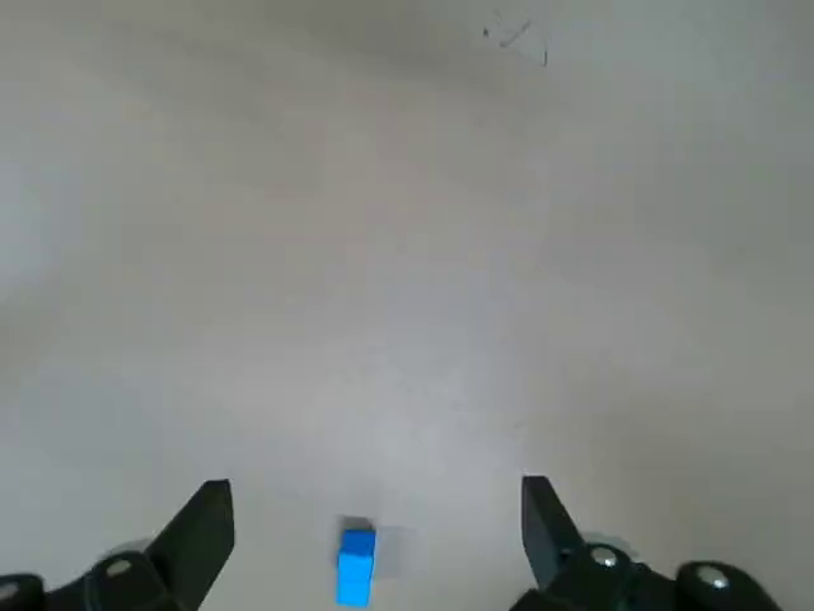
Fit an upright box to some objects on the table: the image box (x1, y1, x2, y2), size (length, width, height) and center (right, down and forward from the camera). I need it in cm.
blue block: [336, 530, 375, 607], [4.0, 2.1, 2.1], [-3.0, 15.7, 29.7] cm

